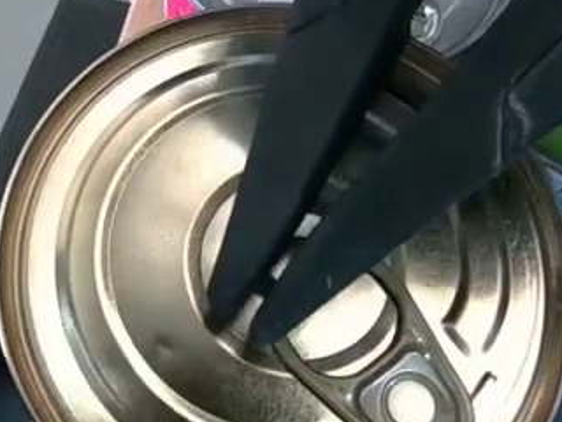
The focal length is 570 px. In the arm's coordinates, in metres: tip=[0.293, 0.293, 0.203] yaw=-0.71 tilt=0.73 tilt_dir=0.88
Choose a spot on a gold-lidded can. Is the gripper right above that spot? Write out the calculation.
Gold-lidded can: at (164, 262)
Where the gripper would land: (273, 299)
Error right in the picture ≈ -0.018 m
Error up in the picture ≈ 0.001 m
Picture right, in the arm's axes = (cos(yaw), sin(yaw)) = (cos(-0.71), sin(-0.71)) = (0.758, -0.652)
Picture up, in the arm's axes = (-sin(yaw), cos(yaw)) = (0.652, 0.758)
Move = error right · picture right + error up · picture up = -0.018 · (0.758, -0.652) + 0.001 · (0.652, 0.758) = (-0.013, 0.012) m
New position = tip + move = (0.293, 0.293) + (-0.013, 0.012) = (0.280, 0.305) m
Distance to move = √((-0.013)² + 0.012²) = 0.018 m
Lined up (within 0.02 m)? 0.018 < 0.02, so yes
